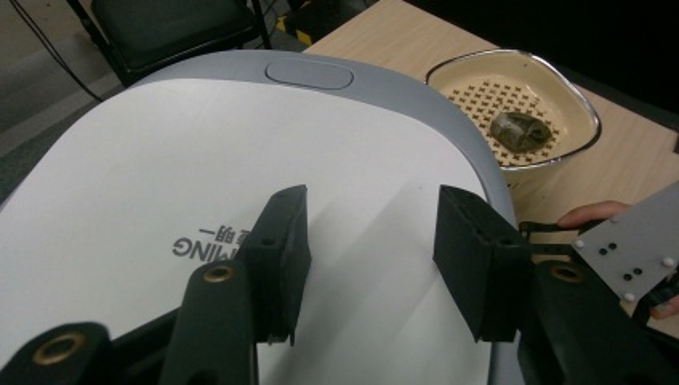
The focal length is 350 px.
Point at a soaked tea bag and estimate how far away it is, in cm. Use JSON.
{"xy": [519, 130], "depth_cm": 31.7}
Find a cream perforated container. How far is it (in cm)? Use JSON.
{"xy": [495, 81], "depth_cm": 37.4}
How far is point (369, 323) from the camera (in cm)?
9.2
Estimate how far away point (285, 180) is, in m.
0.133
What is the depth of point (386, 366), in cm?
8.7
